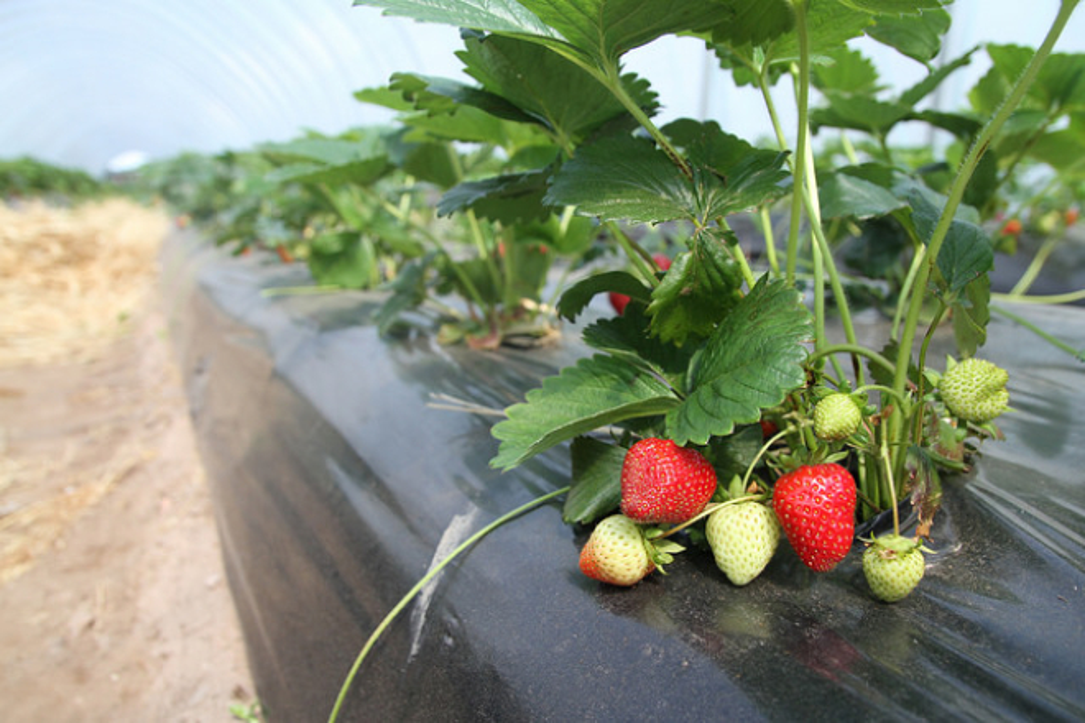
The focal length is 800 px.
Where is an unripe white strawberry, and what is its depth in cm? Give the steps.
Pixel: (743, 539)
Opposite edges: (737, 584), (748, 501)
Size in the image = √((748 − 737)² + (584 − 501)²) = 84 px
True size ≈ 3.2 cm
Depth = focal length × true size / size in the image = 800 × 3.2 / 84 = 30.5 cm
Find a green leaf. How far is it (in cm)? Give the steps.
Pixel: (663, 183)
Opposite edges: (551, 184), (786, 171)
Size in the image = √((786 − 551)² + (184 − 171)²) = 235 px
True size ≈ 9.6 cm
Depth = focal length × true size / size in the image = 800 × 9.6 / 235 = 32.7 cm
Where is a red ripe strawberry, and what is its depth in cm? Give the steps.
Pixel: (817, 513)
Opposite edges: (809, 465), (826, 571)
Size in the image = √((826 − 809)² + (571 − 465)²) = 107 px
True size ≈ 3.9 cm
Depth = focal length × true size / size in the image = 800 × 3.9 / 107 = 29.2 cm
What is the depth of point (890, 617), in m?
0.301
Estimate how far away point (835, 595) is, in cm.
31.3
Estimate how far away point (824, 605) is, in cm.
30.9
